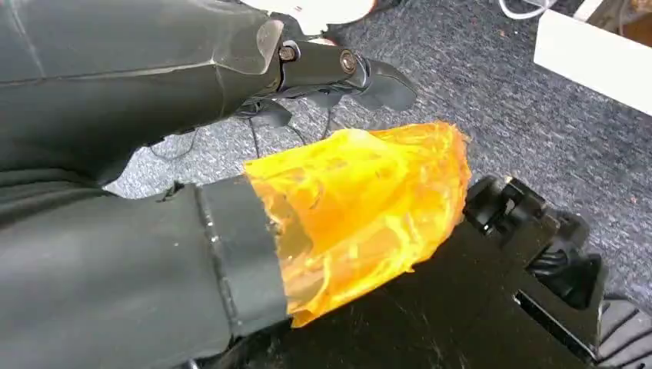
**The surface at (509, 343) to the surface at (540, 38), how far?
A. 47.1 centimeters
B. 24.8 centimeters**
A

**What depth would a depth sensor at the camera report for the surface at (321, 112)?
A. 44.8 centimeters
B. 177.4 centimeters
C. 112.1 centimeters
D. 70.9 centimeters**
D

**How far apart are the surface at (533, 291) and the surface at (553, 353) in real space, point to point?
A. 2.8 centimeters
B. 0.6 centimeters
C. 1.3 centimeters**
A

